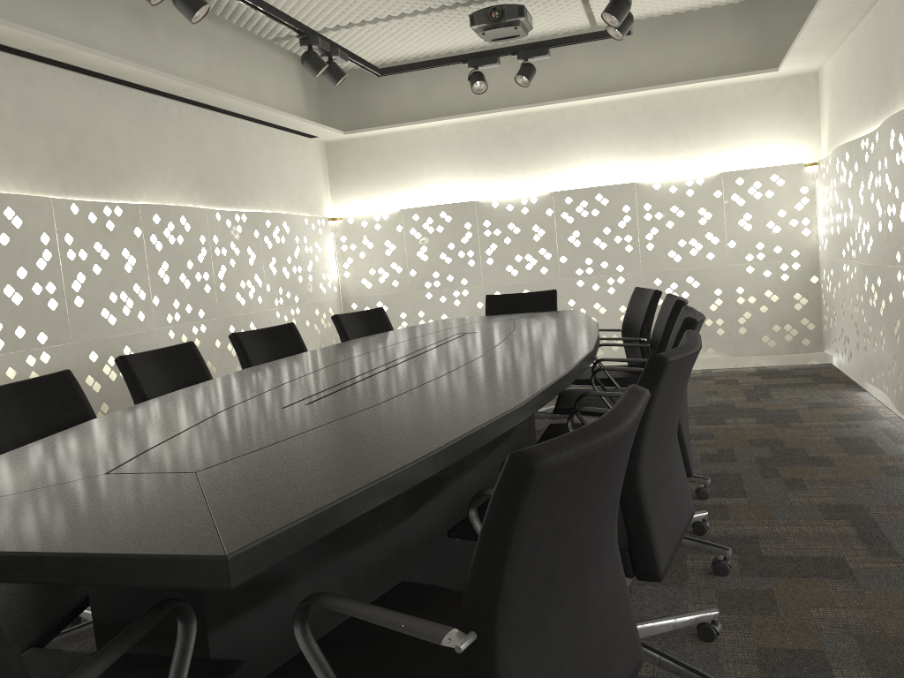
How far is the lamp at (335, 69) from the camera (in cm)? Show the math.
Endpoints: (341, 51), (332, 86)
Physical size ≈ 18.2 cm
Apparent size = sqrt((341 - 332)^2 + (86 - 51)^2) = 36 px
Focal length ≈ 780 px
Distance from the camera = focal length * physical size / apparent size = 780 * 18.2 / 36 = 394.3 cm
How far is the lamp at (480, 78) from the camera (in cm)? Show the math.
Endpoints: (482, 57), (482, 94)
Physical size ≈ 20.5 cm
Apparent size = 94 - 57 = 37 px
Distance from the camera = focal length * physical size / apparent size = 780 * 20.5 / 37 = 432.2 cm
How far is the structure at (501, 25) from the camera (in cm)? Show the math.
Endpoints: (469, 26), (532, 18)
Physical size ≈ 37.0 cm
Apparent size = sqrt((532 - 469)^2 + (26 - 18)^2) = 64 px
Distance from the camera = focal length * physical size / apparent size = 780 * 37.0 / 64 = 450.9 cm
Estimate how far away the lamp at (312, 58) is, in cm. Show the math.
Endpoints: (316, 35), (316, 78)
Physical size ≈ 20.4 cm
Apparent size = 78 - 35 = 43 px
Distance from the camera = focal length * physical size / apparent size = 780 * 20.4 / 43 = 370.0 cm
